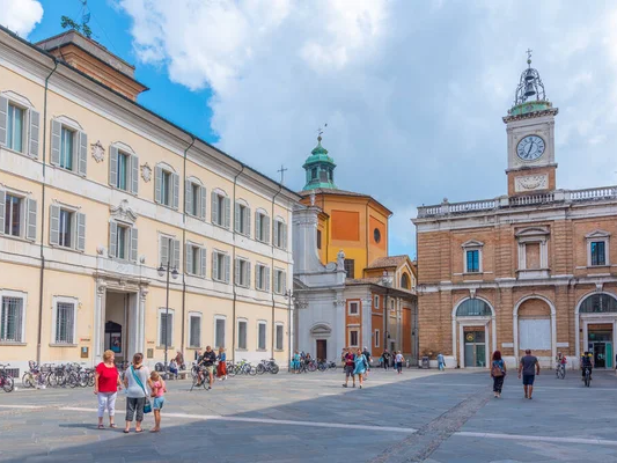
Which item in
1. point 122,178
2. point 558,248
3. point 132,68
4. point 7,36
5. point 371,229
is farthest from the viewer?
point 371,229

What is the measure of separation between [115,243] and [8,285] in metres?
6.49

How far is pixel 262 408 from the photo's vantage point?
59.3 feet

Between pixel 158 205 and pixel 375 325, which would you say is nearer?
pixel 158 205

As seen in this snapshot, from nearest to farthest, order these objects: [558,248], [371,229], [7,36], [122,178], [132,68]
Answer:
[7,36] → [122,178] → [132,68] → [558,248] → [371,229]

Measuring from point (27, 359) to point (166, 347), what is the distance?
860 centimetres

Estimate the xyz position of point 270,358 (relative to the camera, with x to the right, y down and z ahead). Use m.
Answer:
(-2.33, 7.72, 44.11)

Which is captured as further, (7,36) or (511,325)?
(511,325)

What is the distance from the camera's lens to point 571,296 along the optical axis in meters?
50.5

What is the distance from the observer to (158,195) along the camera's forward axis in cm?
3477

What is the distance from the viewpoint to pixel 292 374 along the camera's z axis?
4040 cm

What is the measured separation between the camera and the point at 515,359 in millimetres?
51364

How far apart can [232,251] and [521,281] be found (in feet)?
74.5

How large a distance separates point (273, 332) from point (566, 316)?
20661 millimetres

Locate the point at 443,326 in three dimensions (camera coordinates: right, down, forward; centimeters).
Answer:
(1019, 719, 5459)

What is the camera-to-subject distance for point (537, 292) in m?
51.7

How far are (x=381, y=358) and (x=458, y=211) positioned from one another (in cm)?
1292

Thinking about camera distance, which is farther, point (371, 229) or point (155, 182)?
point (371, 229)

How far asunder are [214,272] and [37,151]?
14.3 m

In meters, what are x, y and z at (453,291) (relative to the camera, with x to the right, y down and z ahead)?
(10.87, 4.48, 54.50)

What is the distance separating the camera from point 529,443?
12.1m

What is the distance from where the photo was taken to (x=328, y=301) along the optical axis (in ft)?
187

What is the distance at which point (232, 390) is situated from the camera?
2449 centimetres
